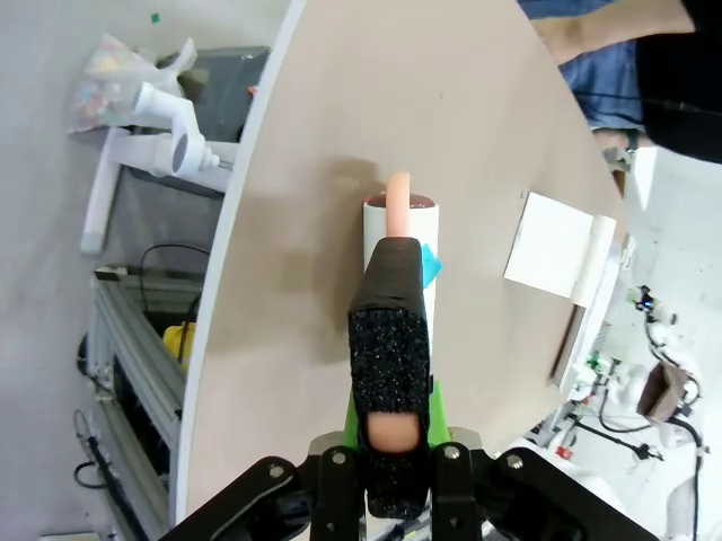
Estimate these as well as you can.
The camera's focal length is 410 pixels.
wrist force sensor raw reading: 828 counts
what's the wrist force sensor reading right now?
the wrist force sensor reads 828 counts.
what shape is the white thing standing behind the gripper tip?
a cylinder
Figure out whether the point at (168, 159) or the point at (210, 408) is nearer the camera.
point at (210, 408)
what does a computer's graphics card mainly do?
it handles rendering images and video so they can be shown on a screen.
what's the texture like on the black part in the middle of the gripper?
it looks rough and speckled, kind of like grainy foam.
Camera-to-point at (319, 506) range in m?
0.085
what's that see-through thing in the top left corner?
it's a clear plastic bag with some colorful stuff inside.
